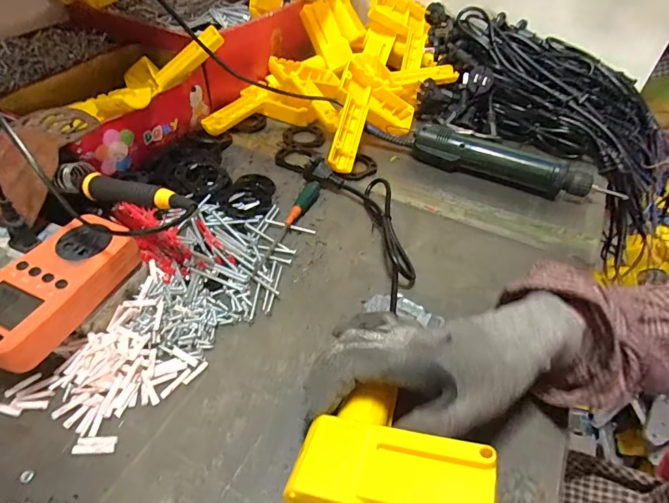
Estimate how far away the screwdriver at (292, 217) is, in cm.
44.9
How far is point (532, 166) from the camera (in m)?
0.502
